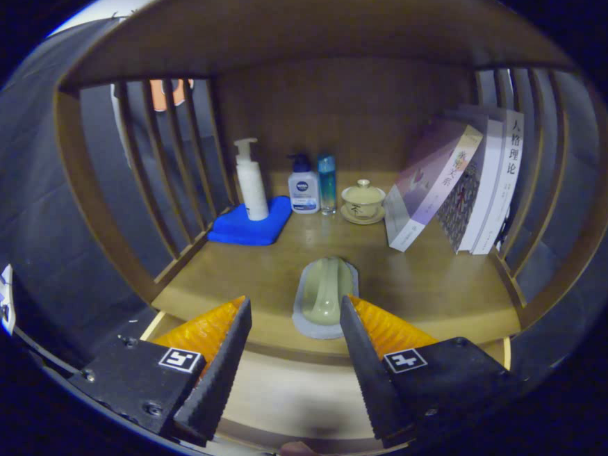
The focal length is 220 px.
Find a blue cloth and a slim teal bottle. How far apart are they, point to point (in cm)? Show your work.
Blue cloth: at (237, 230), depth ≈ 40.0 cm
Slim teal bottle: at (326, 160), depth ≈ 39.6 cm
Offset across the image ≈ 21.9 cm
Depth offset = 40.0 − 39.6 = 0.4 cm
Straight-line distance = √(offset across the image² + depth offset²) = √(21.9² + 0.4²) = 21.9 cm
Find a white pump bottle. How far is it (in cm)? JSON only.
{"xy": [247, 165], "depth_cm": 40.0}
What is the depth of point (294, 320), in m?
0.219
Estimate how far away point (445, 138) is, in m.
0.252
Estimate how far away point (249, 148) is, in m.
0.393
